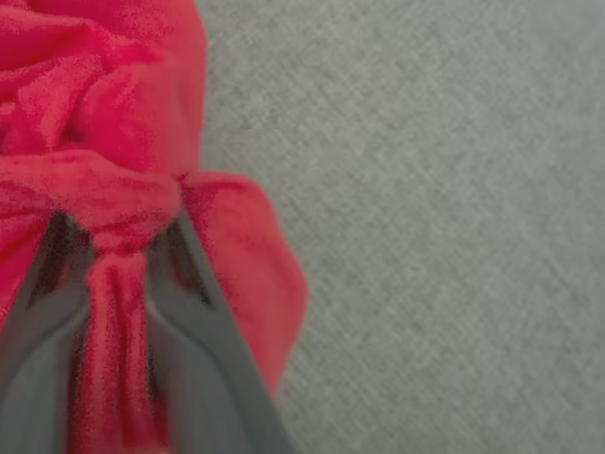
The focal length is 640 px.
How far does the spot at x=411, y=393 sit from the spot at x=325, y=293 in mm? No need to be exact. 33
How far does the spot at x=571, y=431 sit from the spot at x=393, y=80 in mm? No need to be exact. 105
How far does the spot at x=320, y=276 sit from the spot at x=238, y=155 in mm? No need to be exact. 36
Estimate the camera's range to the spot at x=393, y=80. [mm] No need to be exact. 187
